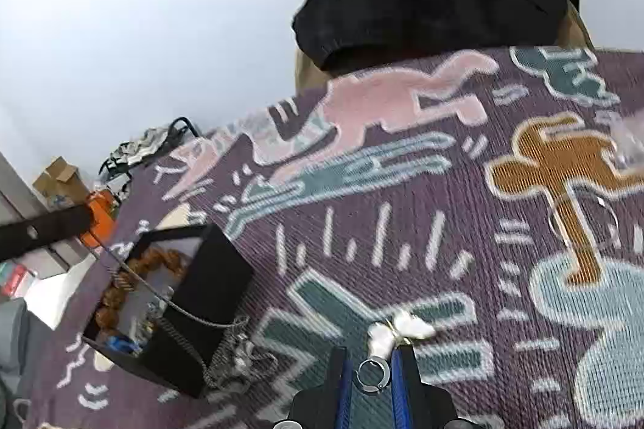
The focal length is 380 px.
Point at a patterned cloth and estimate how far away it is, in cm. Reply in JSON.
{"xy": [378, 191], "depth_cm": 31.1}
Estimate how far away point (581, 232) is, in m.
0.220
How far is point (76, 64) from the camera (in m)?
1.346
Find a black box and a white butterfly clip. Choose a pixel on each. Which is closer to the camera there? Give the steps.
Black box: at (215, 282), depth ≈ 25.6 cm
White butterfly clip: at (408, 326), depth ≈ 21.4 cm
Comparison: 21.4 < 25.6
Closer: white butterfly clip
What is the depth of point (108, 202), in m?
1.966
